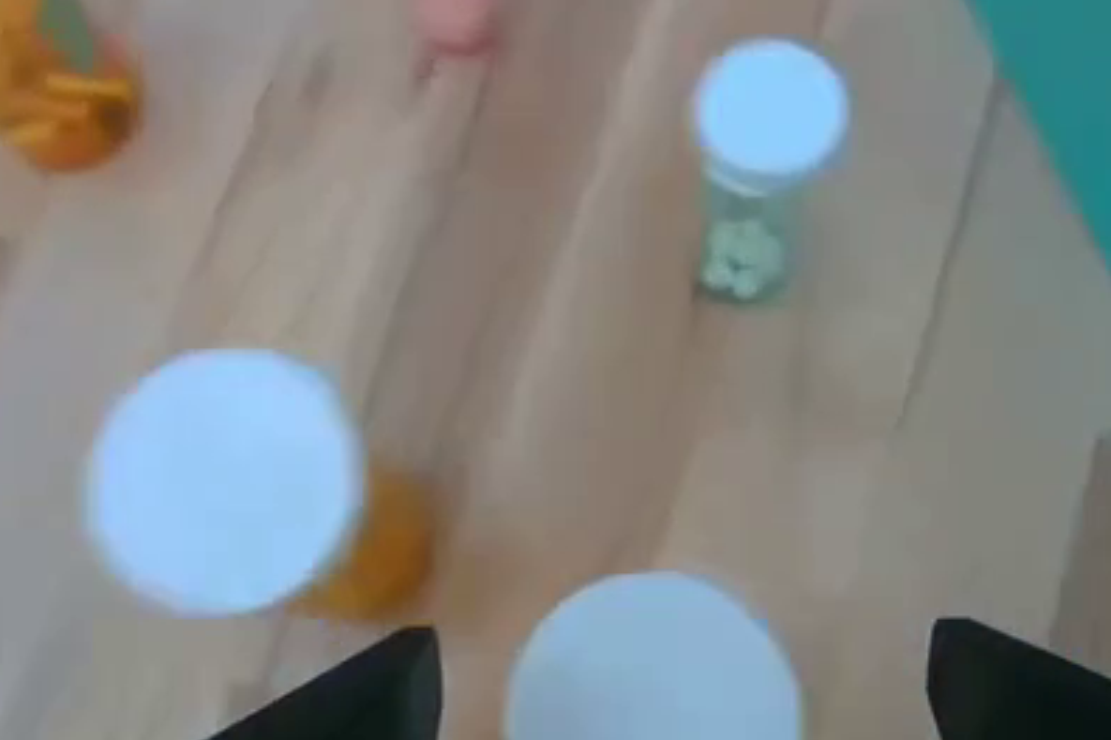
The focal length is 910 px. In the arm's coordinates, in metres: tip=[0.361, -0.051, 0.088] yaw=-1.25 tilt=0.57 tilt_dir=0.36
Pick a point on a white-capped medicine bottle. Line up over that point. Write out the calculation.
White-capped medicine bottle: pixel (653, 718)
Where the gripper would land: (669, 673)
Gap right in the picture ≈ -0.003 m
Gap up in the picture ≈ -0.006 m
Picture right, in the arm's axes = (cos(yaw), sin(yaw)) = (cos(-1.25), sin(-1.25)) = (0.315, -0.949)
Picture up, in the arm's axes = (-sin(yaw), cos(yaw)) = (0.949, 0.315)
Move = gap right × picture right + gap up × picture up = -0.003 × (0.315, -0.949) + (-0.006) × (0.949, 0.315) = (-0.007, 0.001) m
Target = tip + move = (0.361, -0.051) + (-0.007, 0.001) = (0.354, -0.050) m
Length of the move = √((-0.007)² + 0.001²) = 0.007 m
Lined up before moving (within 0.02 m)? 0.007 < 0.02, so yes
